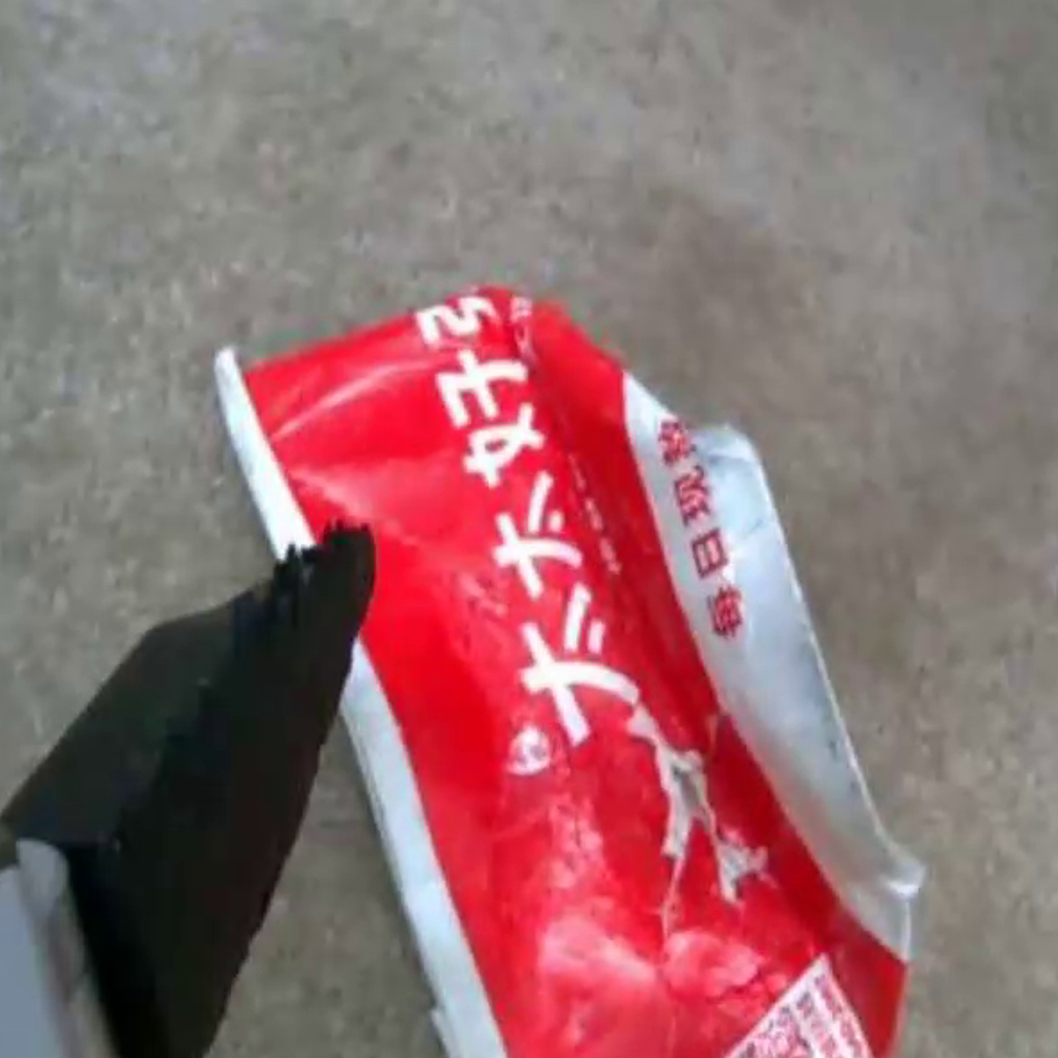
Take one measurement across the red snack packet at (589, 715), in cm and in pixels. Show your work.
Physical size: about 8.3 cm
Edges: (368, 794), (815, 636)
Size in the image = sqrt((815 - 368)^2 + (794 - 636)^2) = 474 px
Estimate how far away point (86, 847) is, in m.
0.069
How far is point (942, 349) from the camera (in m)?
0.288
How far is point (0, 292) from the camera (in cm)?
16.6
